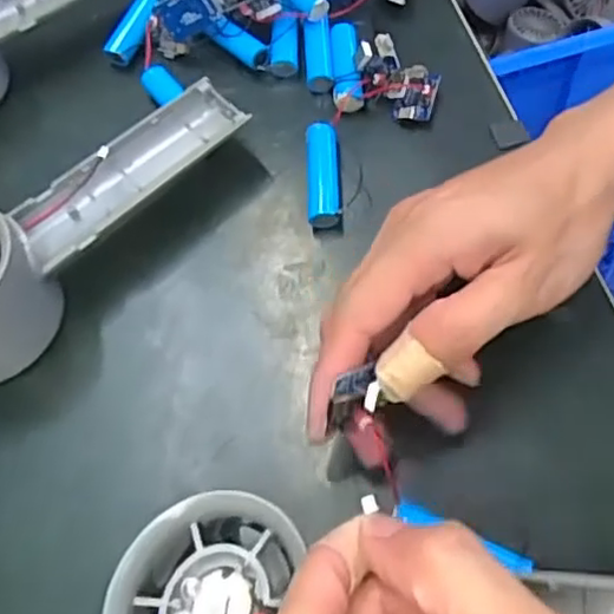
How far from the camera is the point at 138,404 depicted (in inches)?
12.80

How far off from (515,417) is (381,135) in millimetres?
145

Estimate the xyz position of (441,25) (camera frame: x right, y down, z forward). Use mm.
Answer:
(74, -156, 365)

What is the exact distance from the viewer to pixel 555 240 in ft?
0.79

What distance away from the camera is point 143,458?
319 mm

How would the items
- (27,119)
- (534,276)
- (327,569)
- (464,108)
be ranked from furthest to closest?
1. (27,119)
2. (464,108)
3. (534,276)
4. (327,569)

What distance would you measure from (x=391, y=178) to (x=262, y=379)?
108mm

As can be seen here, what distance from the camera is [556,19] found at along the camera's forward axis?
580mm

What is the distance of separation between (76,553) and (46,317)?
0.294 ft

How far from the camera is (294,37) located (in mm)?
355

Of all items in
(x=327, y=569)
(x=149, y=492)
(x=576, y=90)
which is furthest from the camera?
(x=576, y=90)

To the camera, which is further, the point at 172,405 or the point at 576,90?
the point at 576,90

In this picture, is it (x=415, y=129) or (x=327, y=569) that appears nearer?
(x=327, y=569)

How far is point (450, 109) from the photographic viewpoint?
34.5cm

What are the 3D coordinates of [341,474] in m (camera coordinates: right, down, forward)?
(0.017, 0.060, 0.300)

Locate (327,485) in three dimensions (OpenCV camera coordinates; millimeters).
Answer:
(11, 64, 301)

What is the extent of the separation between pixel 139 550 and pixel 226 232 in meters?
0.14

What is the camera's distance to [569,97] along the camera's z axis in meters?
0.53

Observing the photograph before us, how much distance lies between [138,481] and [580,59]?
40.9 centimetres

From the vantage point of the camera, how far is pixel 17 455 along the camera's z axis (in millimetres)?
323

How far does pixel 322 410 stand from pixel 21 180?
0.22 m

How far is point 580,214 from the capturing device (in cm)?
24.7

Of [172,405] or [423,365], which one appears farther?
[172,405]
